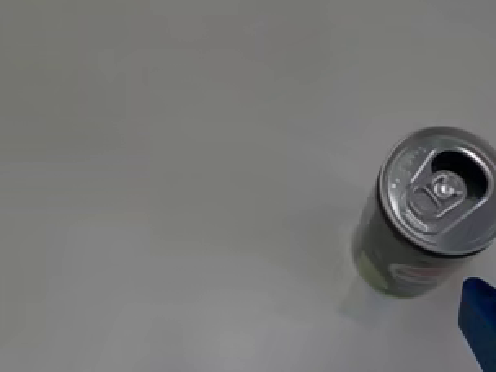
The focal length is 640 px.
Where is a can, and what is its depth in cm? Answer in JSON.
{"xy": [433, 201], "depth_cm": 24.8}
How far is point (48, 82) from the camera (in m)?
0.402
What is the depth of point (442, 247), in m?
0.241
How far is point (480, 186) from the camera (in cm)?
25.4
